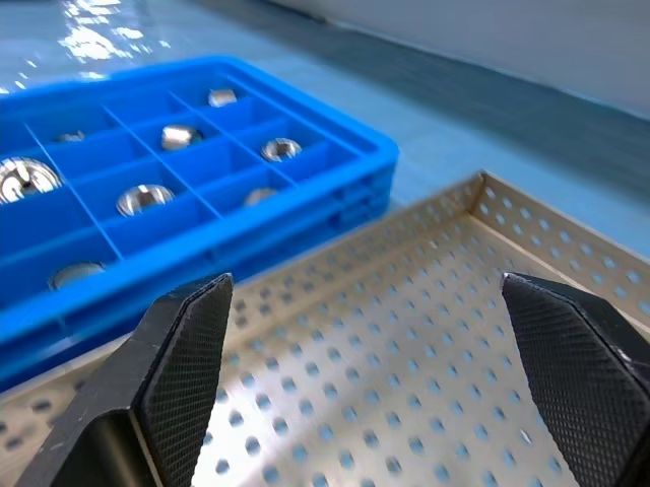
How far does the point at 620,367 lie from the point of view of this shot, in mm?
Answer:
62
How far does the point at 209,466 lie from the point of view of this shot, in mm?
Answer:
170
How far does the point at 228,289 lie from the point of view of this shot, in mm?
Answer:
98
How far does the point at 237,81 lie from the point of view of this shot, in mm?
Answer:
373
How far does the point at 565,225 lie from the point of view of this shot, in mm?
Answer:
272
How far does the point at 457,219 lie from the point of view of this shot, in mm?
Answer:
310
